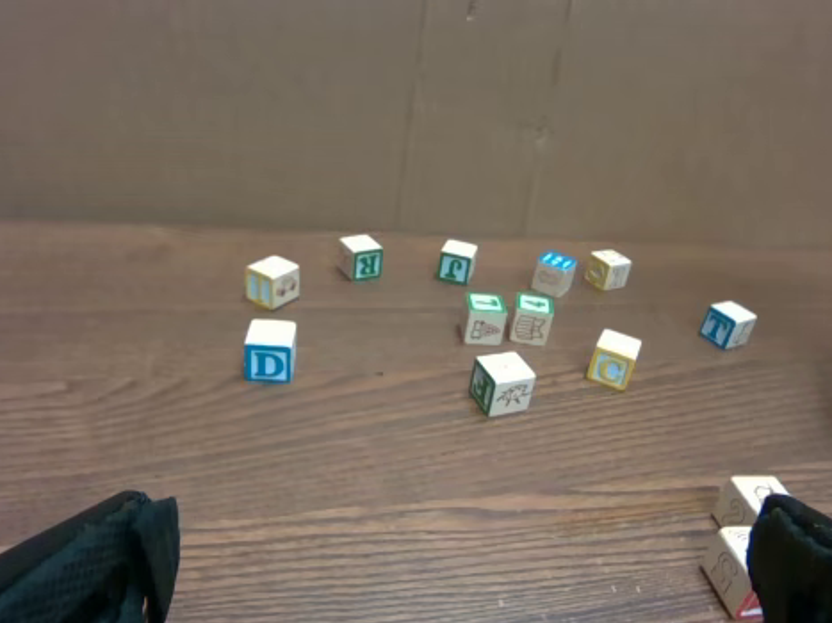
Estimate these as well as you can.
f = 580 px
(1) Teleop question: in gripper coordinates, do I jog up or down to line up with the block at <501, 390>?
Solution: Down
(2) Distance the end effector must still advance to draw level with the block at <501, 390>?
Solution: 246 millimeters
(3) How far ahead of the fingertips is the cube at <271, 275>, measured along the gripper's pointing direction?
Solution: 346 millimeters
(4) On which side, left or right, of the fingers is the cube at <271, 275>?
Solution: Left
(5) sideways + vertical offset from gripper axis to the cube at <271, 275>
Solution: 131 millimeters left, 92 millimeters down
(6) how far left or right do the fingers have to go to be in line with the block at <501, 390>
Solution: 39 millimeters right
